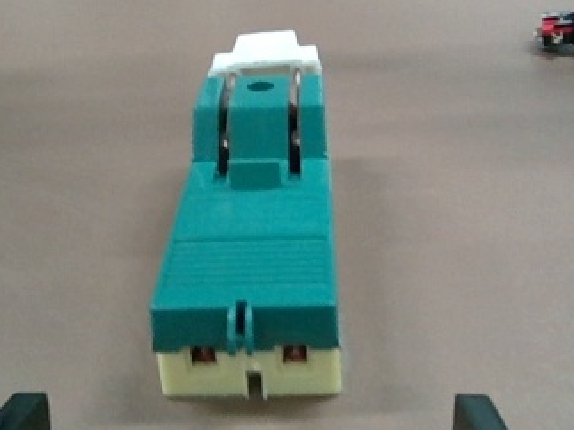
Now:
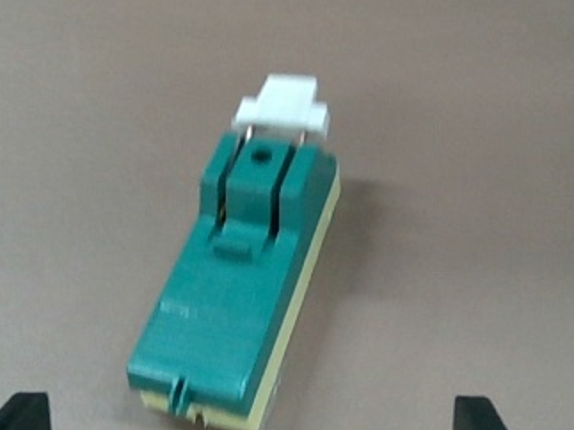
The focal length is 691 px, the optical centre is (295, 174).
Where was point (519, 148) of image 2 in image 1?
[494, 118]
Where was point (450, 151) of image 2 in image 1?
[428, 128]
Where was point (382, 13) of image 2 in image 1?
hidden
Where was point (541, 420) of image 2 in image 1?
out of view
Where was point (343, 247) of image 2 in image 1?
[356, 210]
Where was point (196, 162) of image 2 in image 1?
[144, 170]
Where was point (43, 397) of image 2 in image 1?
on the gripper
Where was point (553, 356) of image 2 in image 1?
out of view
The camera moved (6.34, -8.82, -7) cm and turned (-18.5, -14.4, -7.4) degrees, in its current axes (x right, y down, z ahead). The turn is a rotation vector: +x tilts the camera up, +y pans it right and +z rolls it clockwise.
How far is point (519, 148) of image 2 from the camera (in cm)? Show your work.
Match in image 1: (494, 118)
Lens distortion: small
With the camera's turn undone = (494, 118) rotated by (18.5, 14.4, 7.4) degrees = (753, -98)
Disparity in y = -98 − 148 = -246 px
Pixels from centre = -98 − 174 = -272 px
Depth = (focal length × move down − pixels from centre × move ahead) ÷ disparity = (691 × (-8.82) − (-272) × (-7)) ÷ (-246) = (-6094.62 − 1904) ÷ (-246) = -7998.62 ÷ (-246) = 32.5 cm
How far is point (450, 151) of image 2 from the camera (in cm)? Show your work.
Match in image 1: (428, 128)
Lens distortion: small
With the camera's turn undone = (428, 128) rotated by (18.5, 14.4, 7.4) degrees = (664, -92)
Disparity in y = -92 − 151 = -243 px
Pixels from centre = -92 − 174 = -266 px
Depth = (focal length × move down − pixels from centre × move ahead) ÷ disparity = (691 × (-8.82) − (-266) × (-7)) ÷ (-243) = (-6094.62 − 1862) ÷ (-243) = -7956.62 ÷ (-243) = 32.7 cm
